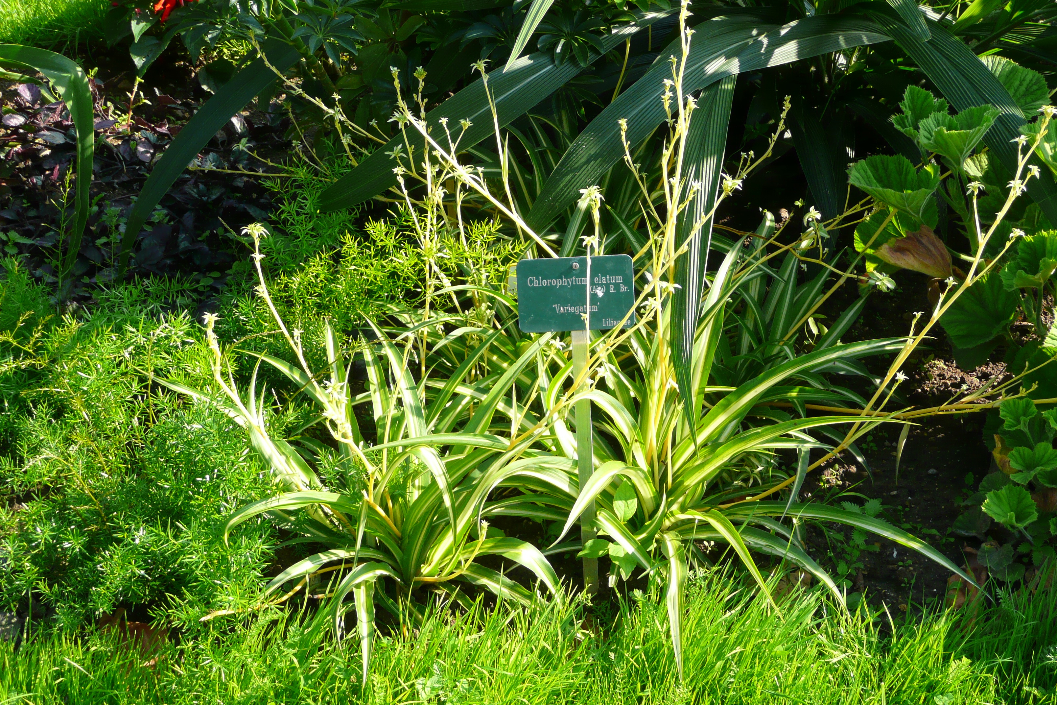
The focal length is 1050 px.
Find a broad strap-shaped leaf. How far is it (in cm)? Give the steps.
Pixel: (700, 71)
Edge pixels: (528, 213), (858, 17)
Span in the image = sqrt((858 - 528)**2 + (213 - 17)**2) = 384 px
True span ~ 48.1 cm
Depth = focal length * true span / span in the image = 1050 * 48.1 / 384 = 131.5 cm
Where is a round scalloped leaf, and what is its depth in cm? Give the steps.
Pixel: (980, 312)
Edge pixels: (950, 338), (1007, 291)
Span in the image = sqrt((1007 - 950)**2 + (338 - 291)**2) = 74 px
True span ~ 9.0 cm
Depth = focal length * true span / span in the image = 1050 * 9.0 / 74 = 127.7 cm
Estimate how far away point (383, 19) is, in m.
1.566
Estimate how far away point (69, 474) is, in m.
1.162
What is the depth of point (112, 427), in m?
1.191
